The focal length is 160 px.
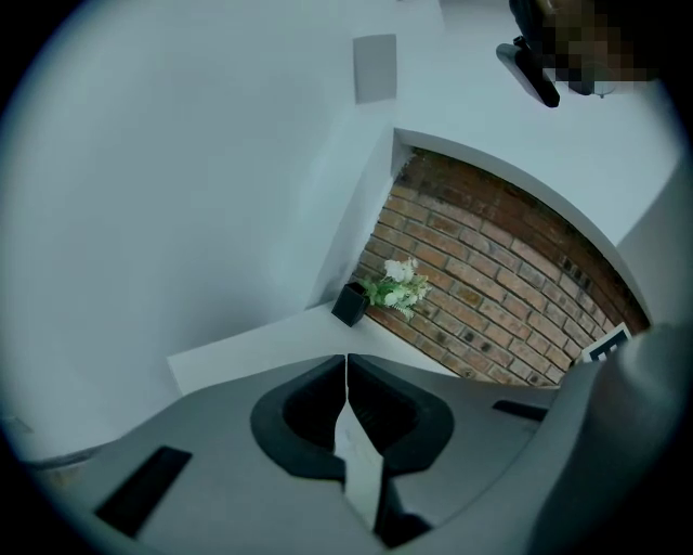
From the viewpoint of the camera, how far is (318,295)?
0.60m

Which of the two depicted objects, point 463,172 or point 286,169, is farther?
point 463,172

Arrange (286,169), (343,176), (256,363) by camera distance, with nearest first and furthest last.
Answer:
(256,363) → (286,169) → (343,176)

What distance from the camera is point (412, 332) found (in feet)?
1.96

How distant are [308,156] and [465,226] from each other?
1.875 ft

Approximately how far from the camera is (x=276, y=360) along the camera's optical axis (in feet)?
1.04

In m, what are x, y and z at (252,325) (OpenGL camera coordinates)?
(-0.371, -0.196, -0.589)

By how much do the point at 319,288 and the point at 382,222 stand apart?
0.36m

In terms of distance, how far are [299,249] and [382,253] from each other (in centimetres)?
31.9

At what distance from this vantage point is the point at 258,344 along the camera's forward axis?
13.08 inches

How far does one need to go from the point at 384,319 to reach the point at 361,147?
622mm

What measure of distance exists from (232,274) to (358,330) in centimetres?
44.5

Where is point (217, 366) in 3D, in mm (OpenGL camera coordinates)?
(-238, -167, -235)

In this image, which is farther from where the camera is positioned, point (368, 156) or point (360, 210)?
point (360, 210)

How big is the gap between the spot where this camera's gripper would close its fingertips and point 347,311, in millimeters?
441

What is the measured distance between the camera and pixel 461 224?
50.1cm

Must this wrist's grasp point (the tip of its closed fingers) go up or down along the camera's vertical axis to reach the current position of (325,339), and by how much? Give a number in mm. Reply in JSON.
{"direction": "down", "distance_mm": 126}

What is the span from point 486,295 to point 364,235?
508 mm

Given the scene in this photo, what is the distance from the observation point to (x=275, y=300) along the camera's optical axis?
24.59 inches

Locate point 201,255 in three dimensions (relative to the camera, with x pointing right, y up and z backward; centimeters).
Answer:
(-35.1, 5.2, -32.4)

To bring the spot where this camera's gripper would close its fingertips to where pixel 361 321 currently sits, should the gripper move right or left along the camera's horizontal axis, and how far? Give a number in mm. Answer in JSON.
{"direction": "right", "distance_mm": 51}

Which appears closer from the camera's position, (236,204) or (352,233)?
(236,204)

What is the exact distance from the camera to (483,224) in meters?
0.47

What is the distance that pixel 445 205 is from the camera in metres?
0.52

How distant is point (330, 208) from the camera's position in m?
0.49

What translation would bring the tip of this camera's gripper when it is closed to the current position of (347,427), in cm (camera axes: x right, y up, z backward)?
(-0.6, -22.8, -13.1)

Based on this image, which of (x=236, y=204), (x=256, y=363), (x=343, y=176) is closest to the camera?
(x=256, y=363)
